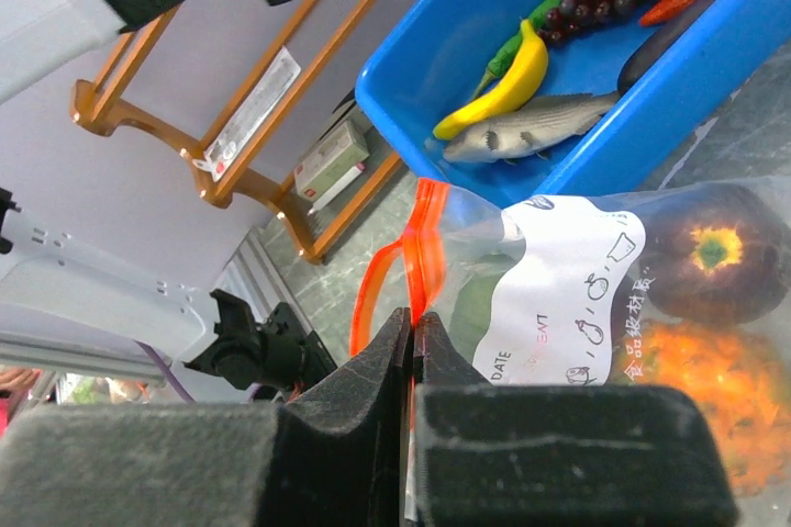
Camera view: the grey fish at (512, 136) left or right of the gripper?
Answer:
With the gripper as reference, the grey fish at (512, 136) sits to the right.
need to line the fingers up with the yellow banana at (521, 81), which way, left or right?
Answer:
In the photo, the yellow banana at (521, 81) is found to the right of the gripper.
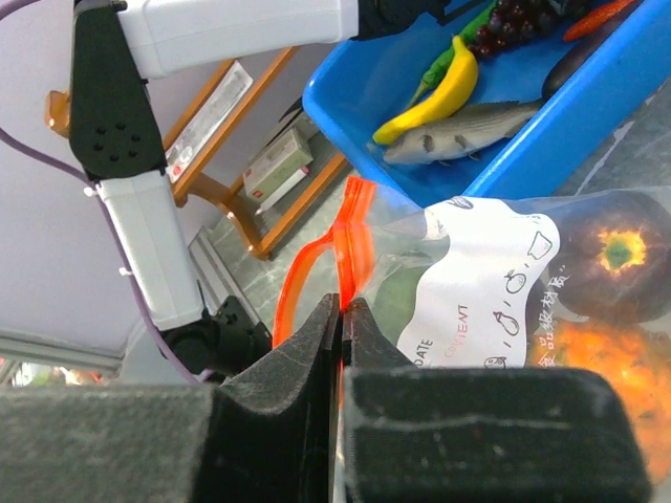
Camera view: the grey fish at (445, 140) left or right of the gripper?
Answer:
With the gripper as reference, the grey fish at (445, 140) sits to the right.
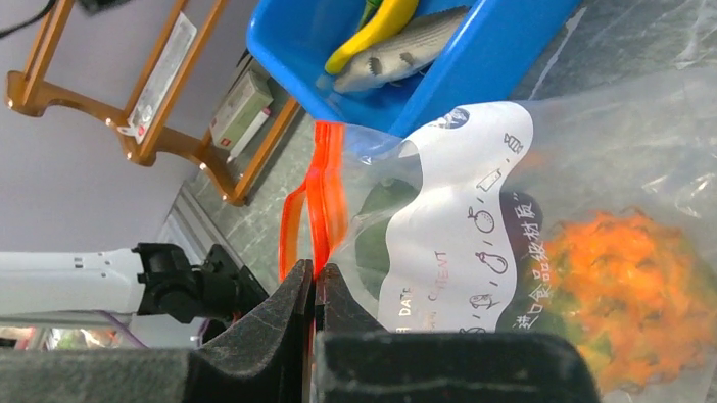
Camera view: the yellow banana at (394, 13) left or right of the gripper?
Answer:
With the gripper as reference, the yellow banana at (394, 13) sits to the right.
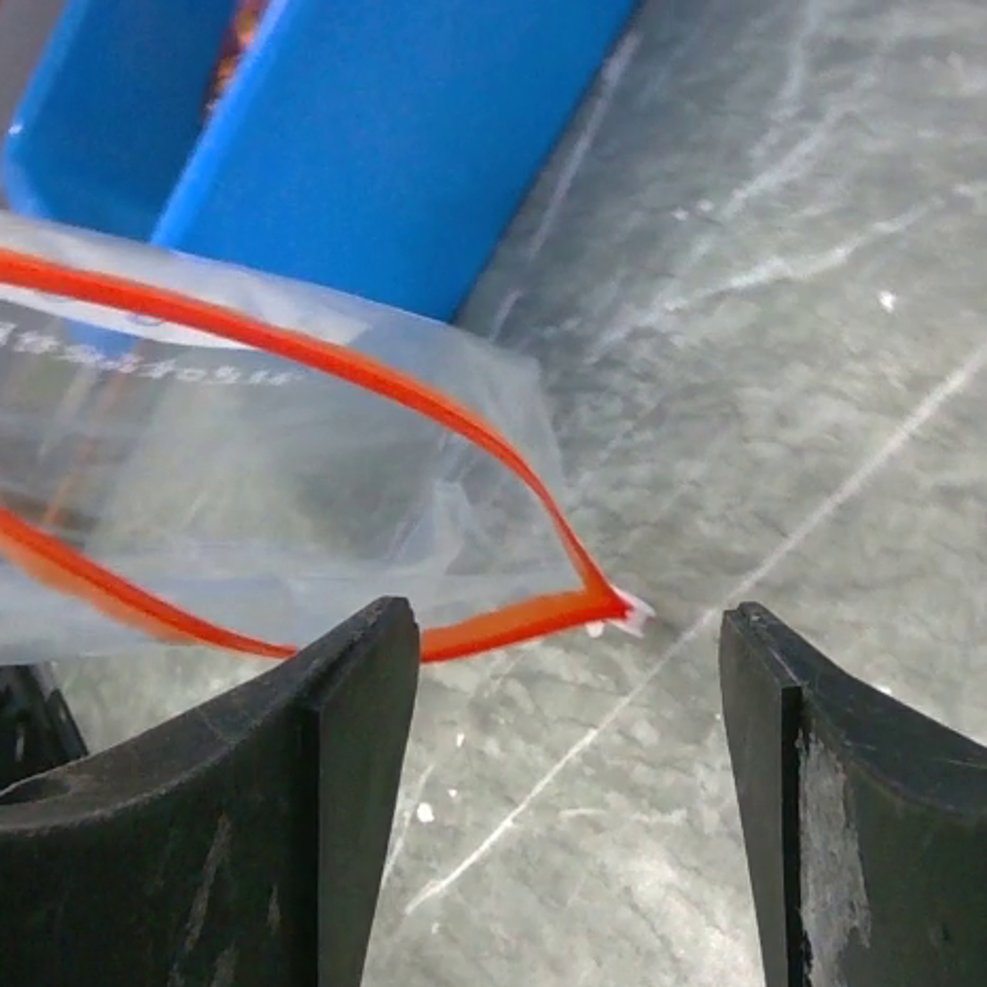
Camera view: the blue bin at (356, 168) left or right of the gripper?
Answer:
With the gripper as reference, the blue bin at (356, 168) sits to the left.
